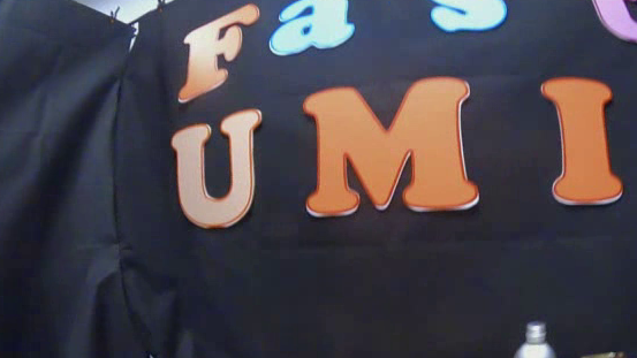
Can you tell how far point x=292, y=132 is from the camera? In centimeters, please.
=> 88.6 cm
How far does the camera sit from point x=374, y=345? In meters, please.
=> 0.729 m
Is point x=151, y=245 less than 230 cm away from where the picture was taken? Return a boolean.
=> true
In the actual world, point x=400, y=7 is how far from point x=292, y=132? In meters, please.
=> 0.438 m
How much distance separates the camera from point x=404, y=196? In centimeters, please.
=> 75.2 cm
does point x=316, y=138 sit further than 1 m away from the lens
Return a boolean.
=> false
